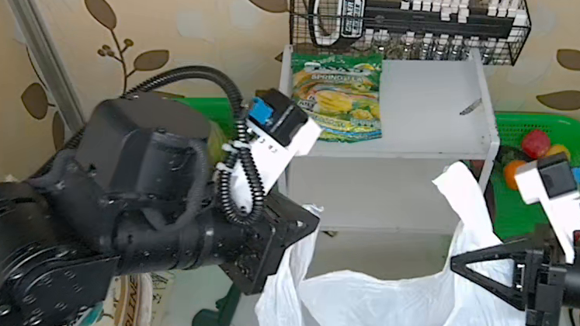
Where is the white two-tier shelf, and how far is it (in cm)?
(431, 105), 81.5 cm
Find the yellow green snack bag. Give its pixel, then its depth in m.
(342, 95), 0.783 m
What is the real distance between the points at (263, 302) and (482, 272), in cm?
21.4
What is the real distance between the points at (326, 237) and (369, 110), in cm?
35.4
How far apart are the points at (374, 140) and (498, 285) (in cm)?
28.3
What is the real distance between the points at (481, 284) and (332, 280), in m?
0.179
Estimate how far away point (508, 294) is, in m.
0.536
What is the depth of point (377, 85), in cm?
81.9
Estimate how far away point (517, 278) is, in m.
0.525
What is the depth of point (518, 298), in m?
0.529
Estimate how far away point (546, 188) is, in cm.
49.8
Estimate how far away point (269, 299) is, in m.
0.542
